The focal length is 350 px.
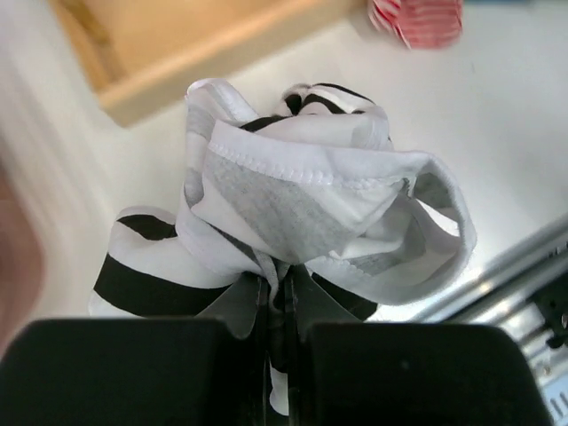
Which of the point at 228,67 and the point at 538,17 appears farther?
the point at 538,17

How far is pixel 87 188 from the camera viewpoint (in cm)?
36.2

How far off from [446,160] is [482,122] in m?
0.06

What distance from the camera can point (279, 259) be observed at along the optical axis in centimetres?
10.7

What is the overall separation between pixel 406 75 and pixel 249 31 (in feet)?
0.59

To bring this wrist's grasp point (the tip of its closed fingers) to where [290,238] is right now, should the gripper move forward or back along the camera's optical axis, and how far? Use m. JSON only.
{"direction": "back", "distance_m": 0.048}

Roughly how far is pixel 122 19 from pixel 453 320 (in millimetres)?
484

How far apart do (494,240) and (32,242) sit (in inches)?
18.53

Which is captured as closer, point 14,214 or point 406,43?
point 14,214

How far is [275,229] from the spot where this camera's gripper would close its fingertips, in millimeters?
51

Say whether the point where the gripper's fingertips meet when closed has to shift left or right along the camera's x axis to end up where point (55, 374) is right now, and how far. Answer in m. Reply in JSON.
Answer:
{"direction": "left", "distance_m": 0.019}

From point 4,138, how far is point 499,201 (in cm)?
53.5

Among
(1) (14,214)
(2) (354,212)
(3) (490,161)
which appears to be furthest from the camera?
(3) (490,161)

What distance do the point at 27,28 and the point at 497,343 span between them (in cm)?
52.3

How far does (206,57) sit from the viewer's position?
0.33m

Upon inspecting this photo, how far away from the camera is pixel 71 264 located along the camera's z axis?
13.77 inches

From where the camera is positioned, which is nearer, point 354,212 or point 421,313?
point 354,212

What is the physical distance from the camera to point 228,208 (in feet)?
0.34

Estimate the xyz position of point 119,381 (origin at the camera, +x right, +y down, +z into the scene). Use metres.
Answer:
(-0.015, 0.015, 0.031)

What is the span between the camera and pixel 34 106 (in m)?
0.37

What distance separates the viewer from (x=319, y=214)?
9.7 centimetres

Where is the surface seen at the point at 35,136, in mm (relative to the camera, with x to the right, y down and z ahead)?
(-269, -86, 369)

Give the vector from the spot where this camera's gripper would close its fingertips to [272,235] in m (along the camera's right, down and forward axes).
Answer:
(-0.002, -0.014, -0.048)

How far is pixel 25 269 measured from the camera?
1.093 ft

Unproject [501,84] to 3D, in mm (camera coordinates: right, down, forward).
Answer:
(245, -148, 386)

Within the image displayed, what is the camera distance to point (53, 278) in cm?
34.8

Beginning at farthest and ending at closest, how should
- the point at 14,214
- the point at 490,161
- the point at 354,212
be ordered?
the point at 490,161, the point at 14,214, the point at 354,212
